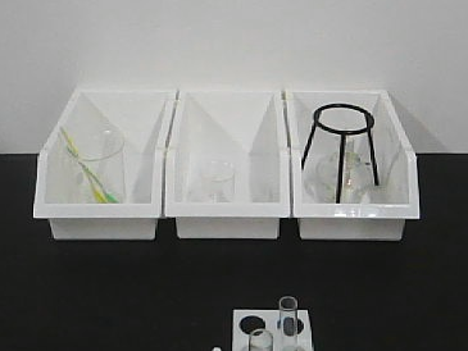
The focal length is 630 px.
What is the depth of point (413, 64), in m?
0.938
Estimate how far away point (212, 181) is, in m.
0.902
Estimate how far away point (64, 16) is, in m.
0.907
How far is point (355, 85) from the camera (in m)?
0.947
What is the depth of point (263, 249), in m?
0.807
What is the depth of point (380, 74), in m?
0.941
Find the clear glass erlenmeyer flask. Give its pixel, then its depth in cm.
(344, 176), 87.2 cm
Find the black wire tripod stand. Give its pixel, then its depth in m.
(318, 126), 0.954 m
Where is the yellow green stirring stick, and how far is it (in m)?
(98, 187), 0.863 m
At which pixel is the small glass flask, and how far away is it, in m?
(217, 186), 0.897 m
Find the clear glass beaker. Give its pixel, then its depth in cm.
(104, 149), 97.1 cm
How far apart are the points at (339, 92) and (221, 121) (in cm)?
18.4
